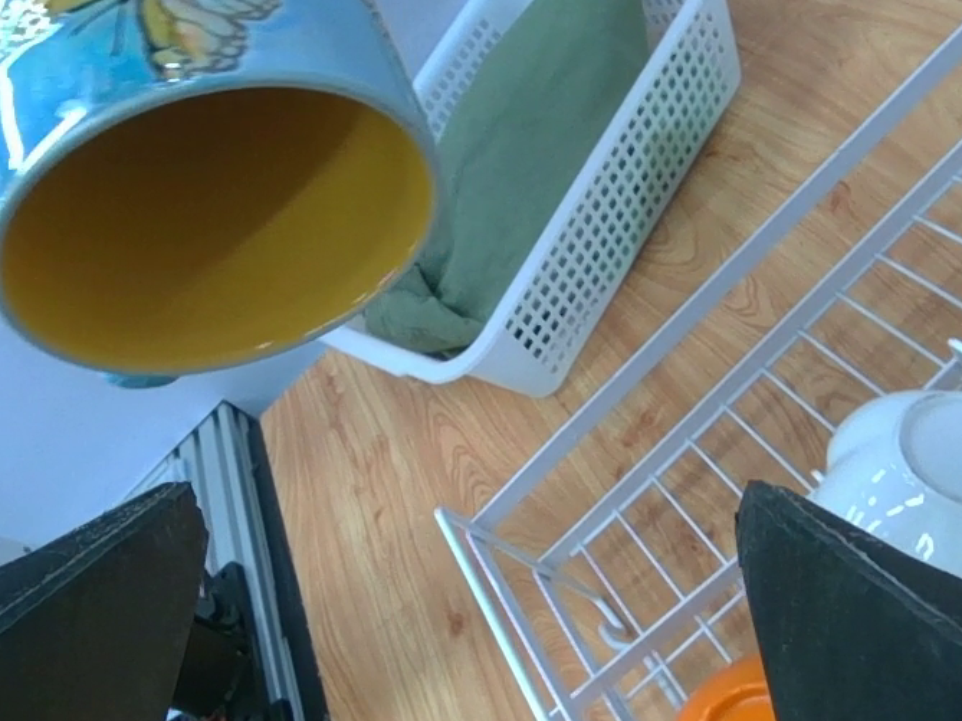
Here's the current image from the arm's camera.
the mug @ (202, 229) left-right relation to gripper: left
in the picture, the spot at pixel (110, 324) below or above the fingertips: above
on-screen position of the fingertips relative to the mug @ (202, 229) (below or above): below
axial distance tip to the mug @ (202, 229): 7.9 cm
